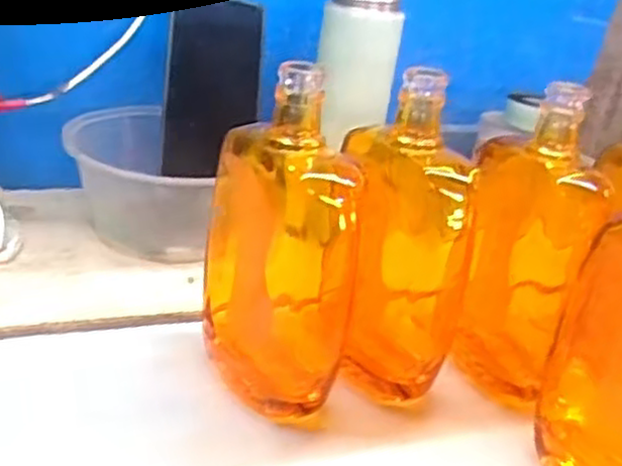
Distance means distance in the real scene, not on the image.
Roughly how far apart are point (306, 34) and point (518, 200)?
298mm

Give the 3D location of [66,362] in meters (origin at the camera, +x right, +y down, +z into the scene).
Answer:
(-0.150, 0.080, 0.467)

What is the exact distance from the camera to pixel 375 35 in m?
0.59

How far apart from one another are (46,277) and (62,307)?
3.5 centimetres

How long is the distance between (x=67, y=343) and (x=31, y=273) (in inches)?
3.01

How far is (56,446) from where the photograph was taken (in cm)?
41.8

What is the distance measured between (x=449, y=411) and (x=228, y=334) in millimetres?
147

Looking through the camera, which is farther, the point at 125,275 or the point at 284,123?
the point at 125,275

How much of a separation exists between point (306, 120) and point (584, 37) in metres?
0.50

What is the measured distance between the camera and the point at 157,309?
52.0 centimetres

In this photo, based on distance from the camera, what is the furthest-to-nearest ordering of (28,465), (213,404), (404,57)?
1. (404,57)
2. (213,404)
3. (28,465)

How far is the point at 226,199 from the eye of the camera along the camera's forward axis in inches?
17.44

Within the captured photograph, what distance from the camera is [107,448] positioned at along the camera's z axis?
422 mm

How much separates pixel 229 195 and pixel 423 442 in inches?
7.47

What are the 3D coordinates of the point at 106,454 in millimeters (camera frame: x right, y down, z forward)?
(-113, 122, 419)

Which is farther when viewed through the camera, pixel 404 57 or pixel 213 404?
pixel 404 57

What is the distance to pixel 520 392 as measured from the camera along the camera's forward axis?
0.49m

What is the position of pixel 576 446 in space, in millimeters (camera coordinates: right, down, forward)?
(148, 119, 420)

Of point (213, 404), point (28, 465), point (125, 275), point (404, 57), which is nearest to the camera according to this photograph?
point (28, 465)

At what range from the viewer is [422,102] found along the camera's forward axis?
434mm

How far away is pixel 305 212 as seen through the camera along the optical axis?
414 millimetres

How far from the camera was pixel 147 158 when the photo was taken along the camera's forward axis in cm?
61.4

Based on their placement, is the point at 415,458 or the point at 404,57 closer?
the point at 415,458
